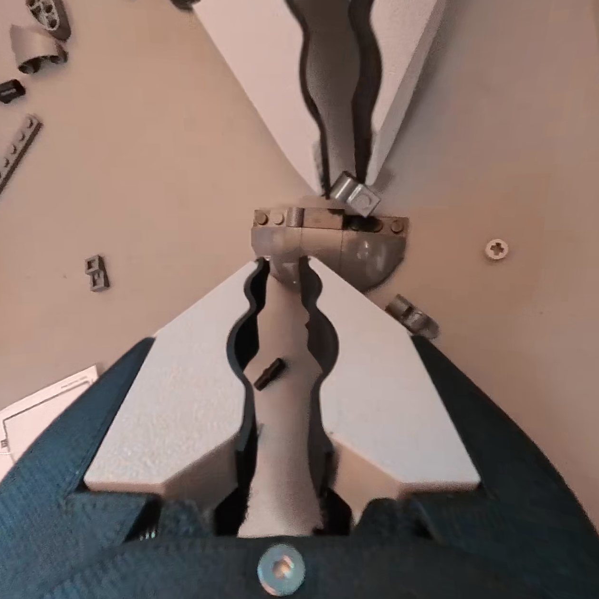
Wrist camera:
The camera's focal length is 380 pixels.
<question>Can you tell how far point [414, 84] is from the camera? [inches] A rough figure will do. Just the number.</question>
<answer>4</answer>
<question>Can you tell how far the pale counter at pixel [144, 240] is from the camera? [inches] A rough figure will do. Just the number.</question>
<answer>7</answer>
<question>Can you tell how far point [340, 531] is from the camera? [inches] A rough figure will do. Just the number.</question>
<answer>6</answer>
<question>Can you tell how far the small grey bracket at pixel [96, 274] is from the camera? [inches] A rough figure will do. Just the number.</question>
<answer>7</answer>
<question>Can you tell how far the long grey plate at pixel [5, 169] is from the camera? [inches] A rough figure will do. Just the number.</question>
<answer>8</answer>
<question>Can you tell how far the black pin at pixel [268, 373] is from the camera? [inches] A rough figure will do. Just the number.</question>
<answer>6</answer>
